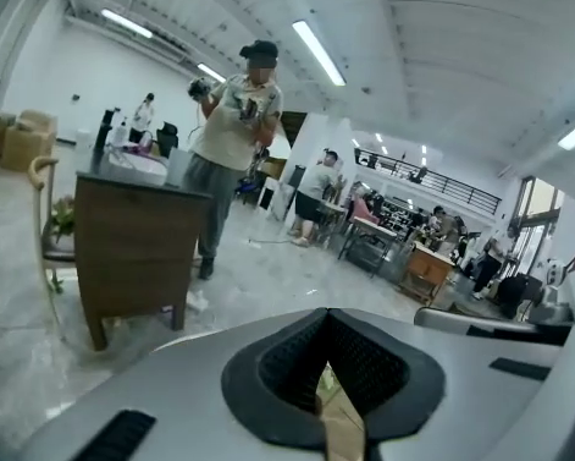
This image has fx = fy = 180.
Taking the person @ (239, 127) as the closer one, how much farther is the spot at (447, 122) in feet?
3.1 feet

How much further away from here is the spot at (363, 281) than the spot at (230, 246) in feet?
1.1 feet

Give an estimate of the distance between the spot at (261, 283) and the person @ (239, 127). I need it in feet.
4.0 feet

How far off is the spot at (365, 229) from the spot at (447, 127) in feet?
7.7 feet

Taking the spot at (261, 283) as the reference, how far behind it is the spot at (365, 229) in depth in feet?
3.8 feet

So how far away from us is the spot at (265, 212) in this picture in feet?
12.1 feet

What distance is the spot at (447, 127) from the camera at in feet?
6.9 feet

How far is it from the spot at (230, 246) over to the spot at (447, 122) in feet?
12.2 feet

